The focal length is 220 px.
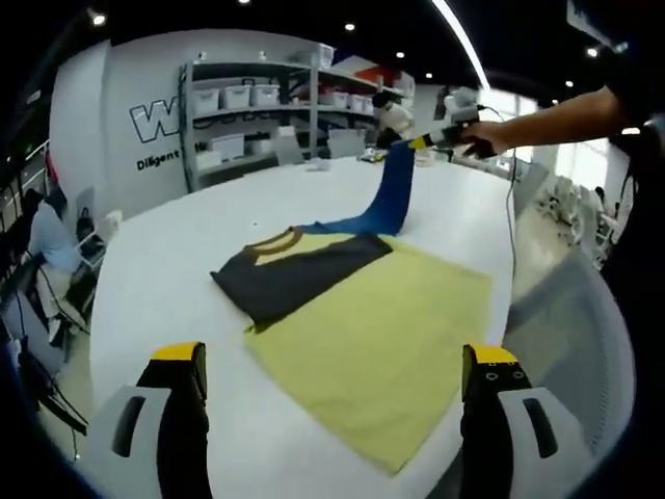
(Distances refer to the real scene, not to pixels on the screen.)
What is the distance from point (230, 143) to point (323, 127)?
70.55 inches

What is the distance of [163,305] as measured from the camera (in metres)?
0.28

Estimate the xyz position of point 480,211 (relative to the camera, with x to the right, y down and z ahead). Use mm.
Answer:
(522, -135, 671)

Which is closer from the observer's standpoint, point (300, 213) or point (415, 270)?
point (415, 270)

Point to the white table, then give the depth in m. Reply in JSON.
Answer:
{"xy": [166, 301], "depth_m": 0.292}

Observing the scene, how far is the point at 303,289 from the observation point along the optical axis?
0.33m

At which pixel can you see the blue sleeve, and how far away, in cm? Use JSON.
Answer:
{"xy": [392, 191], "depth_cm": 50.9}

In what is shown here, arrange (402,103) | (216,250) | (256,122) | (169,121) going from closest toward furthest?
(216,250), (169,121), (256,122), (402,103)

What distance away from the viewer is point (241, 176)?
2.46 m

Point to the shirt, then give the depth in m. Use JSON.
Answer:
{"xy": [358, 313], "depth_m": 0.298}

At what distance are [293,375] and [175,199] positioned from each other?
2.62m

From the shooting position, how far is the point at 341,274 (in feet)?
1.20

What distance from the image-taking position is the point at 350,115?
11.282 ft

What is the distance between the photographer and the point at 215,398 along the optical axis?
17.5 cm

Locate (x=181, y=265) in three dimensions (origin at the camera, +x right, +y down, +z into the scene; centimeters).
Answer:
(-32.9, 3.6, 38.3)

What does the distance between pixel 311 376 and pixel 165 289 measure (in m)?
0.32

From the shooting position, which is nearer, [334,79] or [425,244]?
[425,244]

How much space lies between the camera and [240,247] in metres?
0.45

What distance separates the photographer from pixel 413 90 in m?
4.14

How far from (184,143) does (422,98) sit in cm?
575.2
